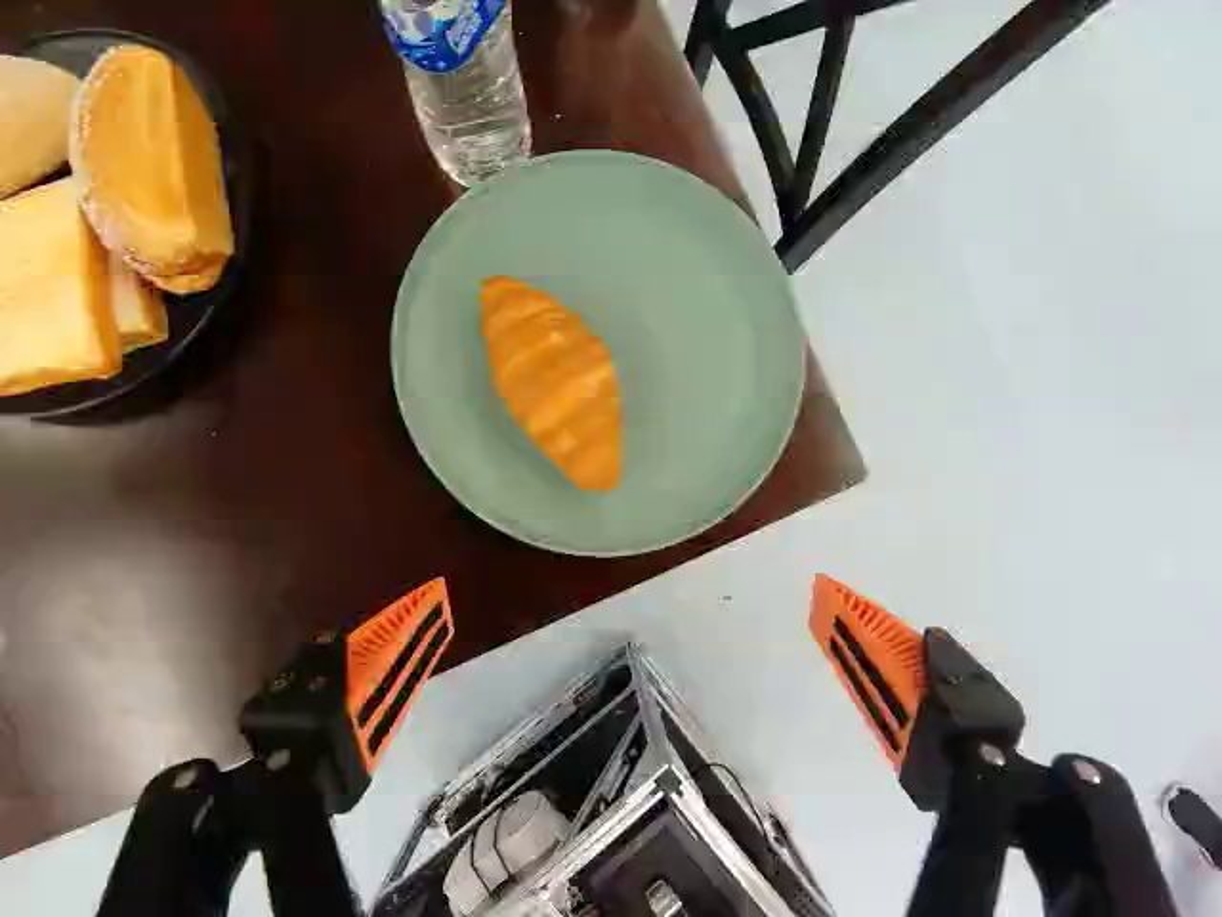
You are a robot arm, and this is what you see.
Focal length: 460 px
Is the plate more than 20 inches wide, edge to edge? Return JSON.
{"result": false}
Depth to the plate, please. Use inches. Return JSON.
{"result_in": 11.5}
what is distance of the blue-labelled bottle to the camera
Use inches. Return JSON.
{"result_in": 9.3}
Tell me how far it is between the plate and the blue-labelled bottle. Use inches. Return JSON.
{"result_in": 8.8}
